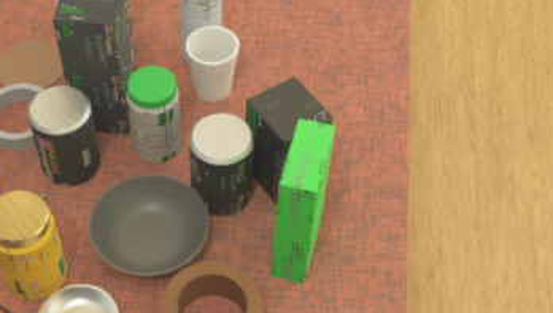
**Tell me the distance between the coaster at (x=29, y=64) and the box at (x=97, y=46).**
22.9 centimeters

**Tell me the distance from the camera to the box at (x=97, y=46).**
104.1 centimeters

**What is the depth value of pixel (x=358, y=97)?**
122.1 centimeters

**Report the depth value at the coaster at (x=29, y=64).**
122.8 centimeters

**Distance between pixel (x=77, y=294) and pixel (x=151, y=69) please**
27.8 centimeters

